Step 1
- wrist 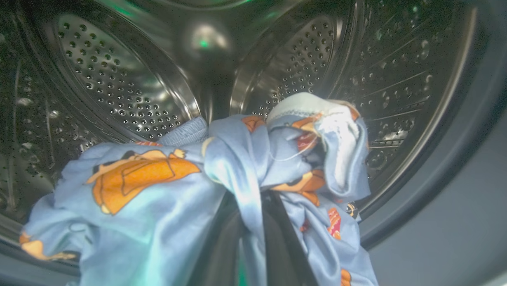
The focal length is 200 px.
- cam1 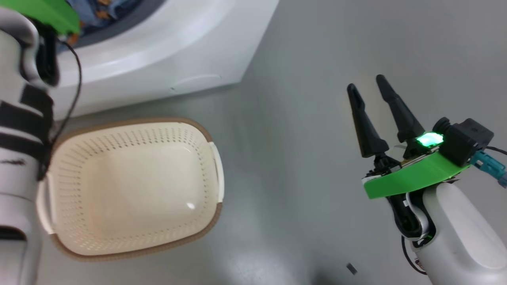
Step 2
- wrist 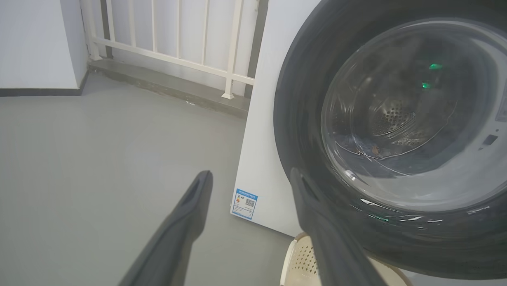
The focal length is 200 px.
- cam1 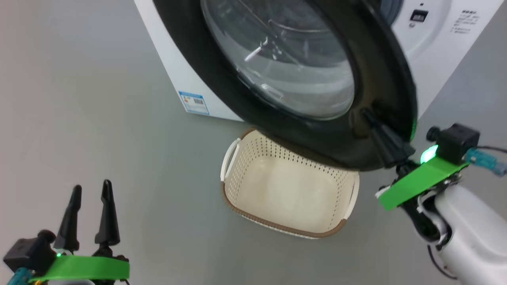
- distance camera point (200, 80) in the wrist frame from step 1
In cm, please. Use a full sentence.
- Looking through the camera, point (200, 80) in the wrist frame from step 1 is about 32.4 cm away.
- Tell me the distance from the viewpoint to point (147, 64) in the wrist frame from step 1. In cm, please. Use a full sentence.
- The camera sees point (147, 64) in the wrist frame from step 1 at a depth of 30.0 cm.
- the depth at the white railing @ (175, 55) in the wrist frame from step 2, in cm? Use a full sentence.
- The white railing @ (175, 55) in the wrist frame from step 2 lies at roughly 117.1 cm from the camera.
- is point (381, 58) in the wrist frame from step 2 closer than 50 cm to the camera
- Yes.
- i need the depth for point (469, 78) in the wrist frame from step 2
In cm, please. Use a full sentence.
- Judging by eye, point (469, 78) in the wrist frame from step 2 is 32.4 cm from the camera.
